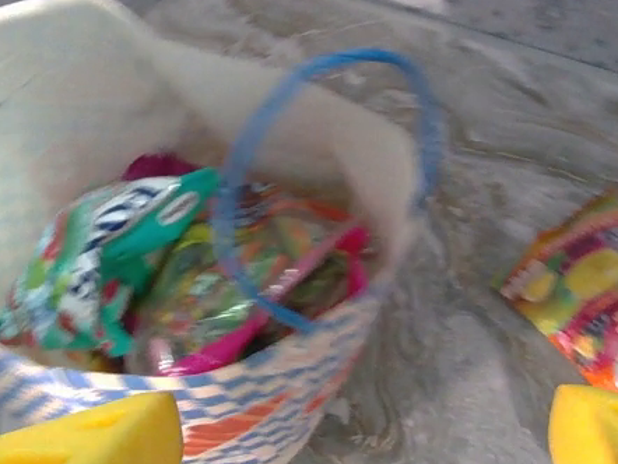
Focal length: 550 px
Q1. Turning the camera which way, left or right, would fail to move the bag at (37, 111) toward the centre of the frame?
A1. right

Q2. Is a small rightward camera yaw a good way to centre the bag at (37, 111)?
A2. no

